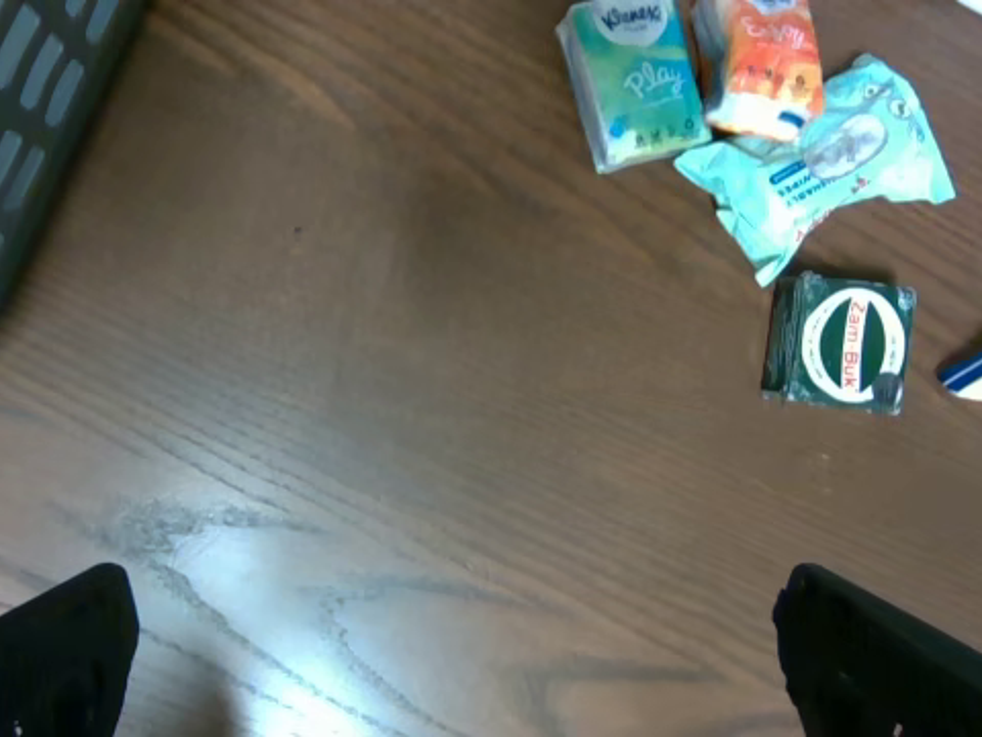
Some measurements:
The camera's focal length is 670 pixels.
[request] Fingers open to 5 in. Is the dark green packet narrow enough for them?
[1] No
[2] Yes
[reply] [2] Yes
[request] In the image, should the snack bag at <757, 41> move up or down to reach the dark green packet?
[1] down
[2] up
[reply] [1] down
